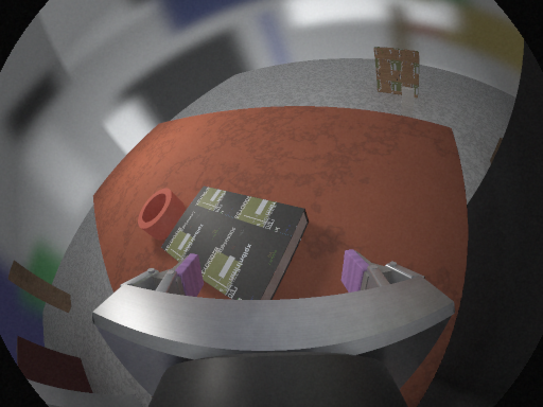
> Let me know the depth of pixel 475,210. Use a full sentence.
The camera is separated from pixel 475,210 by 315 mm.
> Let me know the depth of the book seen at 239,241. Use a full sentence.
The camera is separated from the book seen at 239,241 by 245 mm.
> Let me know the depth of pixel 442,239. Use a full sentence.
The camera is separated from pixel 442,239 by 177 mm.
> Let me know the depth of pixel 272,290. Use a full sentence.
The camera is separated from pixel 272,290 by 215 mm.
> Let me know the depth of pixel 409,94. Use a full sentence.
The camera is separated from pixel 409,94 by 1138 mm.
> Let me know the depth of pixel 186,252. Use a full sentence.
The camera is separated from pixel 186,252 by 261 mm.
